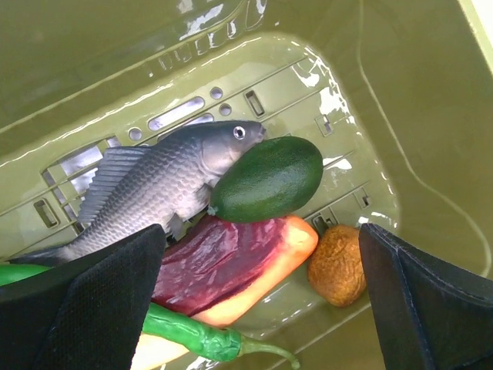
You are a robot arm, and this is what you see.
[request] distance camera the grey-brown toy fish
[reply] ~24 cm
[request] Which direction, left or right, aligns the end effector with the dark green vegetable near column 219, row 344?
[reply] left
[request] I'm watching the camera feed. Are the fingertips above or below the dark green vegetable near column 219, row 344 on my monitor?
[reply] above
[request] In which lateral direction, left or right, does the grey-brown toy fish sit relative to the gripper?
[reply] left
